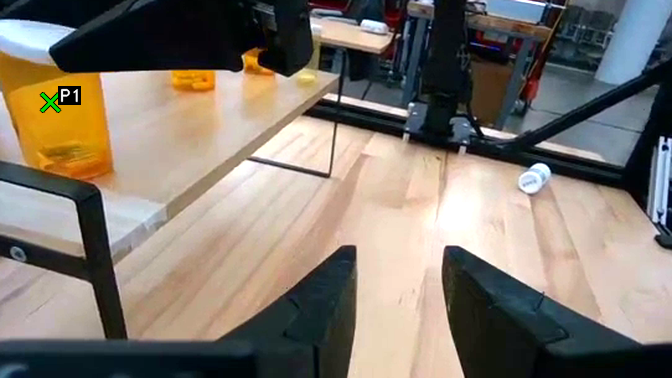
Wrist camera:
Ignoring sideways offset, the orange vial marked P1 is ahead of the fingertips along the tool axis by 4.0 inches.
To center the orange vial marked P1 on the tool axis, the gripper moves 6.6 inches left and 1.3 inches up.
